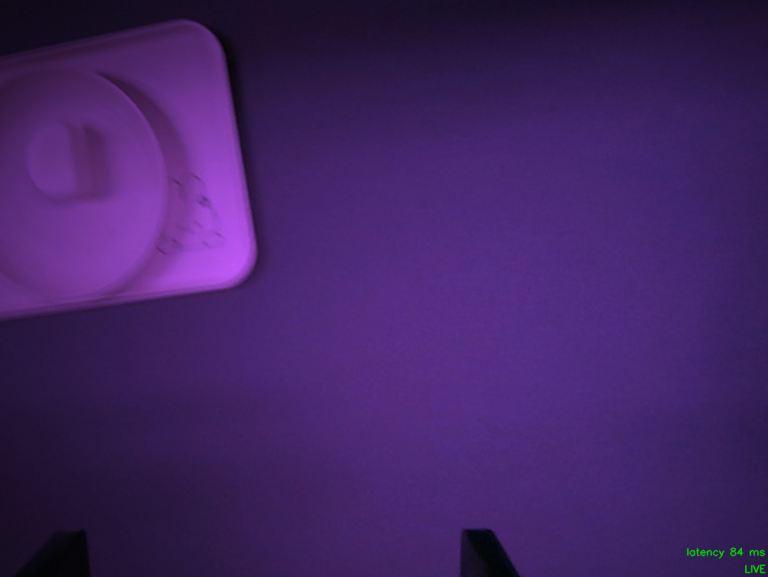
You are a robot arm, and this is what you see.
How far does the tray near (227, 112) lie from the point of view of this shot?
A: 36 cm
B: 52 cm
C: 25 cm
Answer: B
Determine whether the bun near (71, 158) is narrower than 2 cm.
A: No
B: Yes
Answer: A
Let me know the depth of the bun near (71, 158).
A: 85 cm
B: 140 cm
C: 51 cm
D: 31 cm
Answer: C
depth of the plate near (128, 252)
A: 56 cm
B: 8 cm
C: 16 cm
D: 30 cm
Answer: A
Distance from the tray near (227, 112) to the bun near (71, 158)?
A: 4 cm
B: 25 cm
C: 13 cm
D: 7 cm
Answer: C
